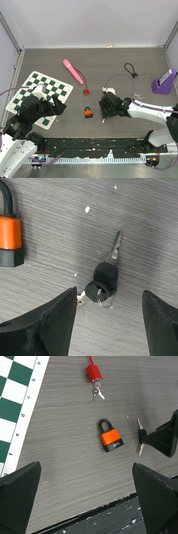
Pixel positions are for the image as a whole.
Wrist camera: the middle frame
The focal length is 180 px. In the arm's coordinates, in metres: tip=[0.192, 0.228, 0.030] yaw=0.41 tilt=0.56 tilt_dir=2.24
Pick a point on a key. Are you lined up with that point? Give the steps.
Key: pixel (105, 279)
Where the gripper would land: (109, 289)
Gap right in the image ≈ -0.004 m
Gap up in the image ≈ 0.008 m
Image right, in the arm's axes = (cos(yaw), sin(yaw)) = (cos(0.41), sin(0.41)) = (0.917, 0.399)
Image up, in the arm's axes = (-sin(yaw), cos(yaw)) = (-0.399, 0.917)
Move = gap right * image right + gap up * image up = -0.004 * (0.917, 0.399) + 0.008 * (-0.399, 0.917) = (-0.007, 0.006) m
New position = tip + move = (0.192, 0.228) + (-0.007, 0.006) = (0.185, 0.234) m
Length of the move = sqrt((-0.007)^2 + 0.006^2) = 0.009 m
Lined up (within 0.02 m)? 0.009 < 0.02, so yes
